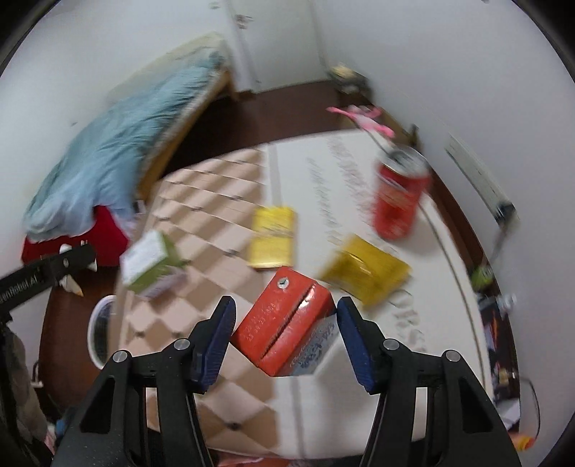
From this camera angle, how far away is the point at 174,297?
30.1 centimetres

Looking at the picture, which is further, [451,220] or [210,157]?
[210,157]

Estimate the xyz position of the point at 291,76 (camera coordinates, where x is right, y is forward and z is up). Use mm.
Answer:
(62, 2004, 1916)

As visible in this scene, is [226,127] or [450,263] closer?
[450,263]

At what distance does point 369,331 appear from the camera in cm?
8.4

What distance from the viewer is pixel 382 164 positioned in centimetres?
20.9

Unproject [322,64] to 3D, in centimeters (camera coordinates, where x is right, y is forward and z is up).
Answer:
(41.9, 189.1, 204.3)

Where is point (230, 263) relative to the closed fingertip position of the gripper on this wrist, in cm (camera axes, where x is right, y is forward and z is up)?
(-8.0, 18.3, 0.8)

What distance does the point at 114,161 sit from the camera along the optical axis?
51.6 centimetres

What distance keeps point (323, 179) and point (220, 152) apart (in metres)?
1.268

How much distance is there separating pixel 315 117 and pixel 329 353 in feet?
5.372

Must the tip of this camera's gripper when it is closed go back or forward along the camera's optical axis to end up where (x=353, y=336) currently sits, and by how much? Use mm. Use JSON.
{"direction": "back", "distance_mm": 41}

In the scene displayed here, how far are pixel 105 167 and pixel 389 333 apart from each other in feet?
2.703

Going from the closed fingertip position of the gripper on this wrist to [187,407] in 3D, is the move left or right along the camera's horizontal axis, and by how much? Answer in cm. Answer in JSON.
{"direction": "left", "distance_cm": 2.9}

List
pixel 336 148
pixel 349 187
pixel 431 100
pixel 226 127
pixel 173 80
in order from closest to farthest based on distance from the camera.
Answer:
pixel 349 187
pixel 336 148
pixel 431 100
pixel 173 80
pixel 226 127

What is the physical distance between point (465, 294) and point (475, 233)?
0.642 meters

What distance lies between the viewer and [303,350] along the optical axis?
0.101m

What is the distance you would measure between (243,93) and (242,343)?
2.747 metres

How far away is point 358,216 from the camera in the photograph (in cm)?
31.1

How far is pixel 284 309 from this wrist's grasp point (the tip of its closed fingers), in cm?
2.8

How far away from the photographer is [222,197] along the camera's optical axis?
40.4 cm

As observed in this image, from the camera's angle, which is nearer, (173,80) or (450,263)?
(450,263)

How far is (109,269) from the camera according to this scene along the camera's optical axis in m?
1.024

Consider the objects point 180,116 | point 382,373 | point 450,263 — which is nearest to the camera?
point 382,373

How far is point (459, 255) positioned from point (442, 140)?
29.41 inches

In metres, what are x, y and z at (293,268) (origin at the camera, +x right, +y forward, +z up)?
(0.009, 0.287, -0.031)

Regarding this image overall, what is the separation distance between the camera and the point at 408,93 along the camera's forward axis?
0.790 m
